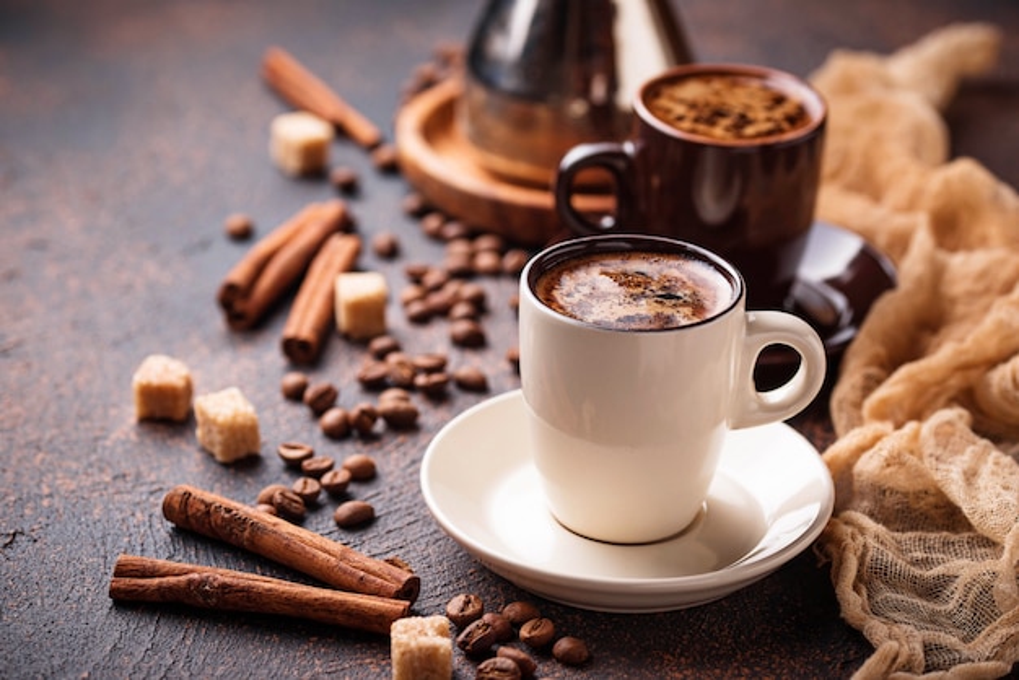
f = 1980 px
Does the brown ceramic cup at column 715, row 171 appear deeper in the image than the white coffee cup at column 647, row 397? Write 1 for yes and 0 for no.
Answer:
1
Depth of the white saucer at column 624, row 576 from the viewer? Give it in cm. A rough figure will do.
Answer:
59
In this picture, how far from the camera is the cinnamon stick at column 249, row 594? Give it in cm. A rough figure will do.
Answer:
58
How far into the scene is the spot at pixel column 524, row 174, counting from the camera? Give it in cm. A rough figure will do.
Answer:
81
